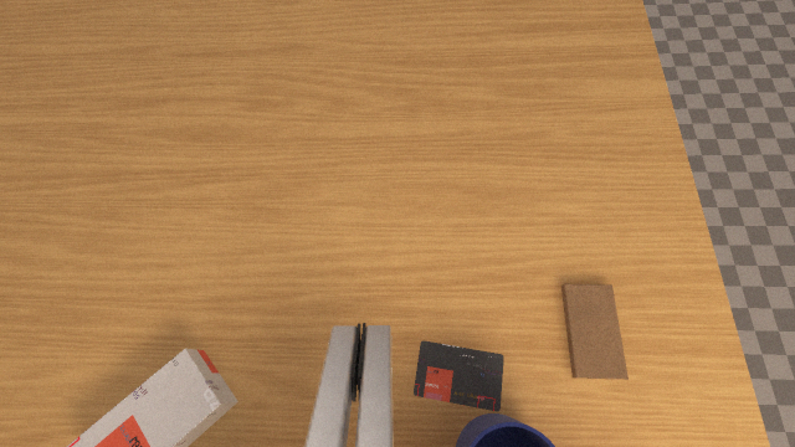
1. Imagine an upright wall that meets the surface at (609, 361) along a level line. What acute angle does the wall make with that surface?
Approximately 90 degrees.
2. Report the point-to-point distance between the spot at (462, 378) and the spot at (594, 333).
Approximately 13.9 cm.
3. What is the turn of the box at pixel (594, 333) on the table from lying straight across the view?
Approximately 88 degrees.
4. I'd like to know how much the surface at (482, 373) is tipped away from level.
Approximately 0 degrees.
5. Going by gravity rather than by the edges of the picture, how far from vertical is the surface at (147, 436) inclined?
Approximately 90 degrees.
